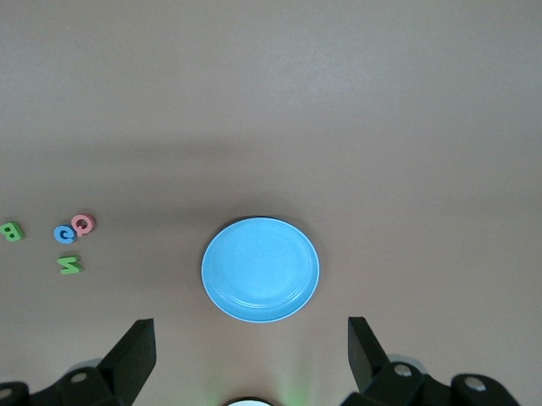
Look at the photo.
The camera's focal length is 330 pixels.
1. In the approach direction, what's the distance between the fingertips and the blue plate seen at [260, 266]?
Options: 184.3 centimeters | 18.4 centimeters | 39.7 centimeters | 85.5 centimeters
39.7 centimeters
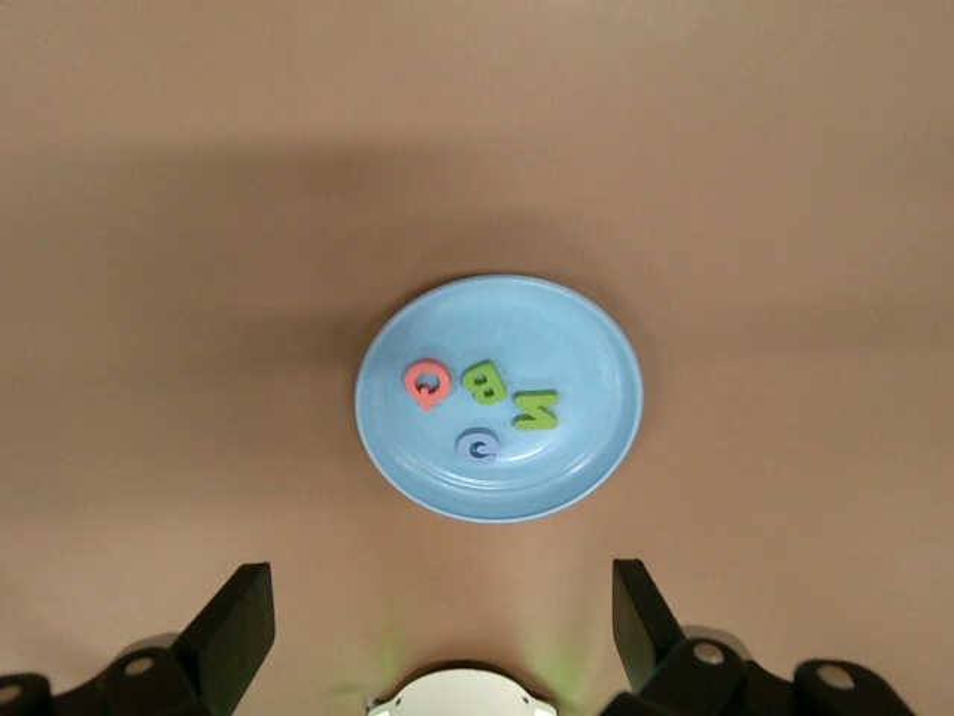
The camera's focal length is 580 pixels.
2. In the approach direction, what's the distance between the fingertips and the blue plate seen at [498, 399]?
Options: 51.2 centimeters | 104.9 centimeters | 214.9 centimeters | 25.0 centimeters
25.0 centimeters
